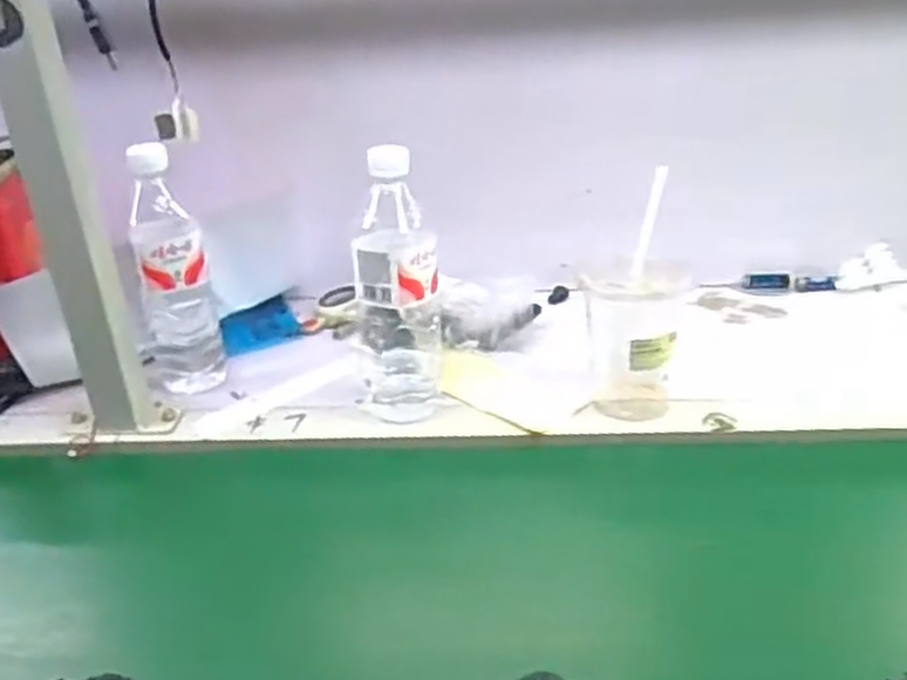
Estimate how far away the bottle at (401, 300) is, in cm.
72.8
